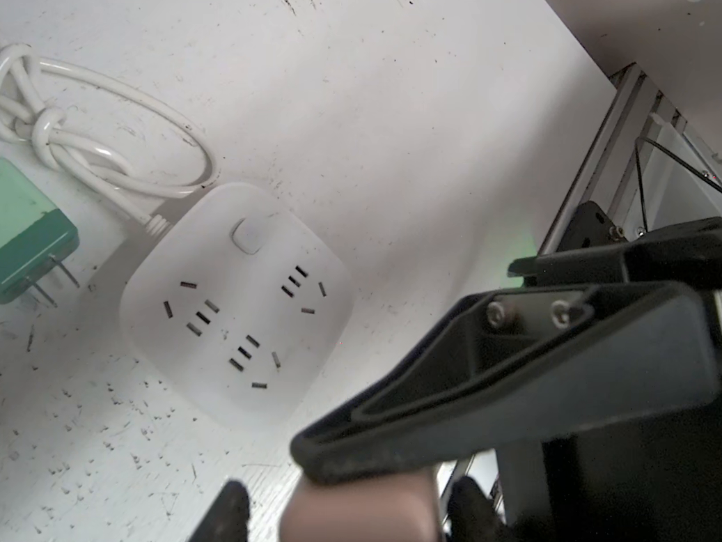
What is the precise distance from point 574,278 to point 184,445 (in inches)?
7.55

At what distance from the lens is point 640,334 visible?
0.292 feet

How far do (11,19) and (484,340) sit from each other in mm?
277

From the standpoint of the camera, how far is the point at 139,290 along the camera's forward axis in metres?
0.209

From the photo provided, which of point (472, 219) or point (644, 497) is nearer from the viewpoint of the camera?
point (644, 497)

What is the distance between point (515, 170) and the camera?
386 mm

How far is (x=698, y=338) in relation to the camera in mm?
91

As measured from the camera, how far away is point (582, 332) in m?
0.093

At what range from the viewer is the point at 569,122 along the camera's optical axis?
1.428 ft

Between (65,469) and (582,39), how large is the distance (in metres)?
0.599

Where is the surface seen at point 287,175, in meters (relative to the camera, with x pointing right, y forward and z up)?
(-0.046, 0.287, 0.056)

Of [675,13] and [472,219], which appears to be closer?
[472,219]

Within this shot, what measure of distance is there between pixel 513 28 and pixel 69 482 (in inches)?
18.00

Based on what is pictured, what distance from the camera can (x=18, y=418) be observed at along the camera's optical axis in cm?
20.3

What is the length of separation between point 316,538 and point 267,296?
0.166 metres

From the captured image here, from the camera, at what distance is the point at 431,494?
0.081 m

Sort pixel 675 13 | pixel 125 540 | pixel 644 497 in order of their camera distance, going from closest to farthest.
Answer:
1. pixel 644 497
2. pixel 125 540
3. pixel 675 13

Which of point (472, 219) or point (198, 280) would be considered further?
point (472, 219)

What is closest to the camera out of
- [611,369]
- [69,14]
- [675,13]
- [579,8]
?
[611,369]

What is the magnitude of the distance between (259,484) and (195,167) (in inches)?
6.39

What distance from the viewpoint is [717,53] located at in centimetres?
46.8

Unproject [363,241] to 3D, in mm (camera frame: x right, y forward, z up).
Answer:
(1, 303, 19)

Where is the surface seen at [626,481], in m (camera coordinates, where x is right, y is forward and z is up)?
(0.064, 0.120, -0.047)
